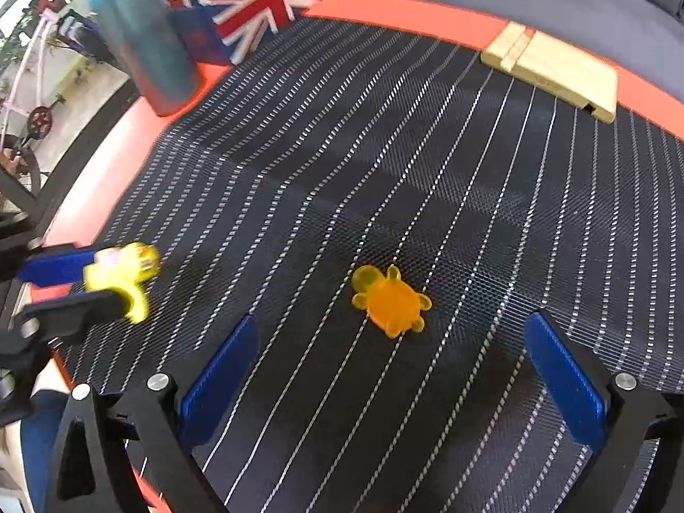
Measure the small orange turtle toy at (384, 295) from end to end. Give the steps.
Real size: about 4.4 cm
Endpoints: (357, 268), (421, 331)
Apparent size = sqrt((421 - 357)^2 + (331 - 268)^2) = 90 px
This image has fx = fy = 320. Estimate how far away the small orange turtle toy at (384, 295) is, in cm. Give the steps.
Distance from the camera = focal length * real size / apparent size = 320 * 4.4 / 90 = 15.6 cm
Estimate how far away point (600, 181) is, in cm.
19.1
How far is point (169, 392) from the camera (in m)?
0.059
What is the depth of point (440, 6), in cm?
31.1
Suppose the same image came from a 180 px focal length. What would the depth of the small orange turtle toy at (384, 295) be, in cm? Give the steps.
Distance from the camera = focal length * real size / apparent size = 180 * 4.4 / 90 = 8.8 cm
